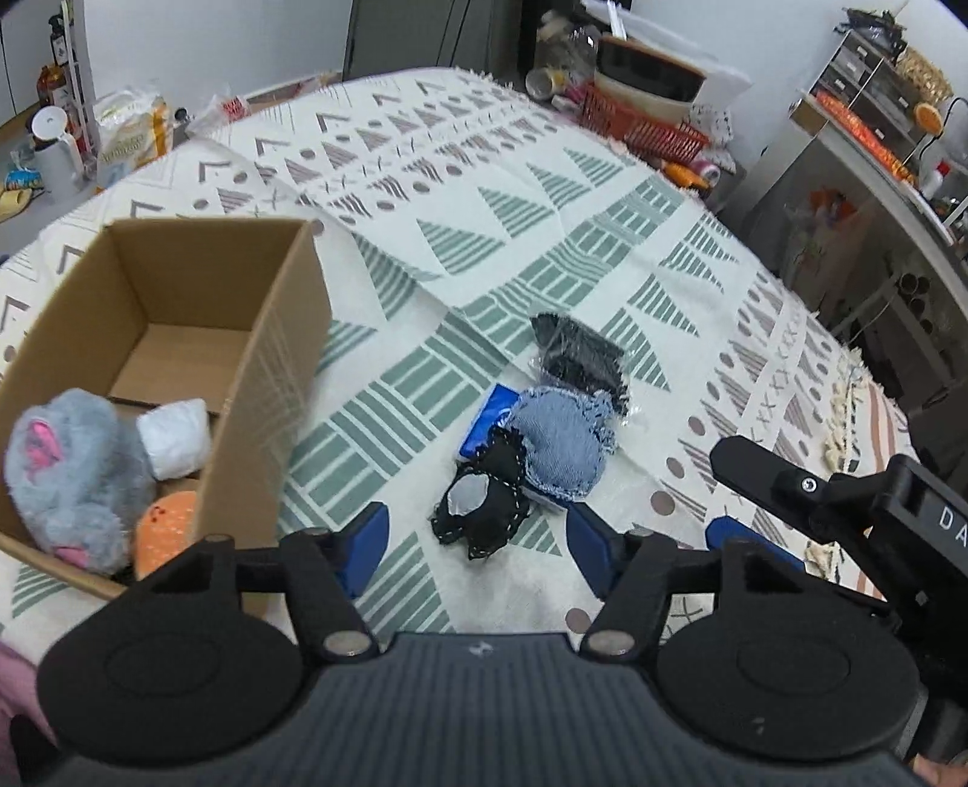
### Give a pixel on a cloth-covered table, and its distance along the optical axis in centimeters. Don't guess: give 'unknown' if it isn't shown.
(484, 200), 39.2 cm

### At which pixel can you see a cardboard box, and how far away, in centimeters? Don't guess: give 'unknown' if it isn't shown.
(285, 339), 19.4 cm

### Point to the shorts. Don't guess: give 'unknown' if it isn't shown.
unknown

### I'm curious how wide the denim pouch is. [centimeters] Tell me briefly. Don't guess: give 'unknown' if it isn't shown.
From the image, the width of the denim pouch is estimated at 6.0 cm.

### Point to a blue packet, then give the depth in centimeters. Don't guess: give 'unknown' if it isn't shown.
(489, 418), 25.1 cm

